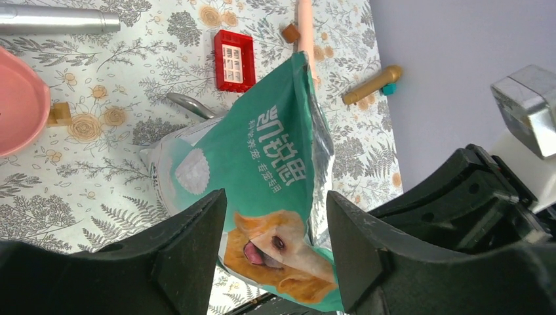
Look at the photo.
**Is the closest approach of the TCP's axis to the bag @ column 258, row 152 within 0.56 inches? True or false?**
false

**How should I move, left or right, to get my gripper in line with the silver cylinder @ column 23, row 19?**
left

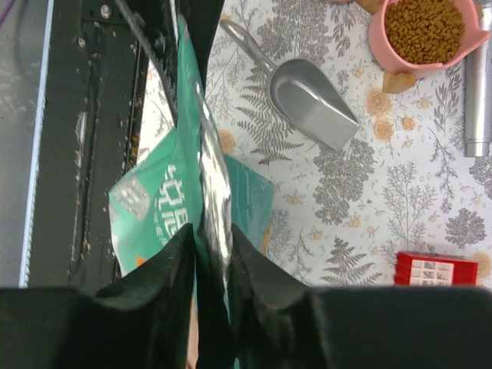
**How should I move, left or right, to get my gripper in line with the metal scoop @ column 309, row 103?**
right

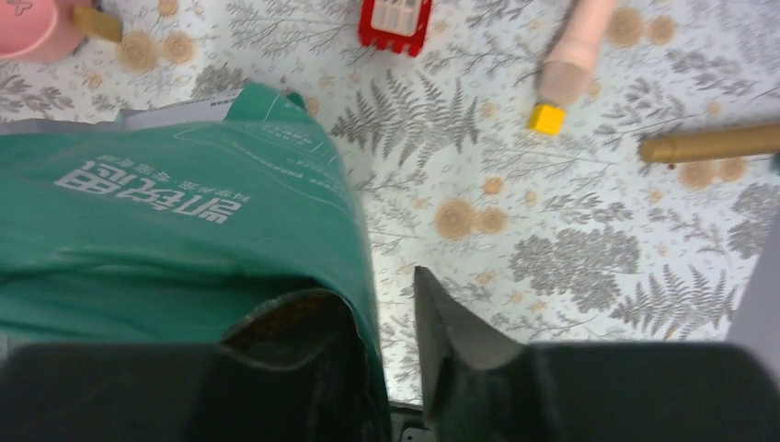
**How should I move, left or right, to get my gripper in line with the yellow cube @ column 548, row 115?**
right

